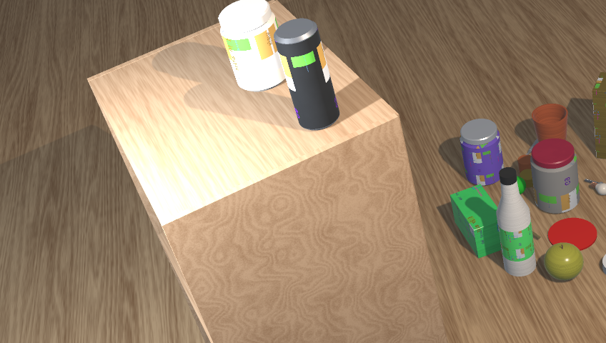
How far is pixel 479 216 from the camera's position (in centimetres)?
181.2

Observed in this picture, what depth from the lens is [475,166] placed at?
6.436 ft

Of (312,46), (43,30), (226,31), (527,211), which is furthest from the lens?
(43,30)

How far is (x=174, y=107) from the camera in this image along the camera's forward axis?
50.75 inches

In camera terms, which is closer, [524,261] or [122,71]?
[122,71]

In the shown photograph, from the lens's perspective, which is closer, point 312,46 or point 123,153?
point 312,46

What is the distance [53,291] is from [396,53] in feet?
3.536

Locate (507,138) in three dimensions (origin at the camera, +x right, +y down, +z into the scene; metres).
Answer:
(0.458, -0.075, 2.103)

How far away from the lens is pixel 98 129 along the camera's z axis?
2554 mm

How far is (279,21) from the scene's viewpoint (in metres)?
1.413

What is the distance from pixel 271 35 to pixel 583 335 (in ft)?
2.654

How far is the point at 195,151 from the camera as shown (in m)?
1.193

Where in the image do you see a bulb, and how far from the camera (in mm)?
(599,188), 1875 mm

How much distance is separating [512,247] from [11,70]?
6.104 feet

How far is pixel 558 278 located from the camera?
1.716 meters

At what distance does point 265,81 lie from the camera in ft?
4.107

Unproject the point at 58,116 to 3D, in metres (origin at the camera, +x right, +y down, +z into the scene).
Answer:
(-0.696, -0.155, 2.661)

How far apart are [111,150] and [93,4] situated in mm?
937

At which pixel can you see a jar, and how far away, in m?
(554, 176), 1.811 m
